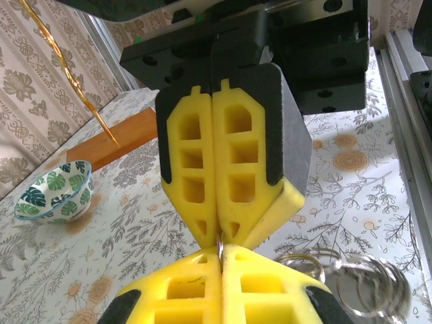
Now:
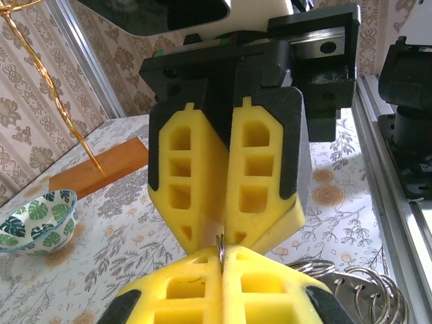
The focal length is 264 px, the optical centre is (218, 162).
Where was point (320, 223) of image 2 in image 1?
[340, 190]
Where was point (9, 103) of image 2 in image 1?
[22, 77]
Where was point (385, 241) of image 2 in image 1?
[413, 208]
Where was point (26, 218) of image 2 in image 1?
[45, 188]
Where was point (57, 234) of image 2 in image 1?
[73, 203]
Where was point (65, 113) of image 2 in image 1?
[76, 83]
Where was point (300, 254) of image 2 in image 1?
[318, 222]
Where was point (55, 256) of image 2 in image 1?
[74, 225]
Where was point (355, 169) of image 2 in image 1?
[381, 133]
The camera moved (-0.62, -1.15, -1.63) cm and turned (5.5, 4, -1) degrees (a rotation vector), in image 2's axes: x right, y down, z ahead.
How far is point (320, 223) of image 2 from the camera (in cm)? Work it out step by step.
In image 1: (340, 190)
Lens distortion: small
Corrected for the turn = (340, 190) rotated by (-5.5, -4, 1) degrees = (319, 217)
Disparity in y = 217 − 223 = -6 px, too small to triangulate
Estimated depth ≈ 31.7 cm
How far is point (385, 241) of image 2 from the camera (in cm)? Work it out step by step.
In image 1: (413, 208)
Lens distortion: small
Corrected for the turn = (413, 208) rotated by (-5.5, -4, 1) degrees = (389, 235)
Disparity in y = 235 − 241 = -6 px, too small to triangulate
Estimated depth ≈ 27.9 cm
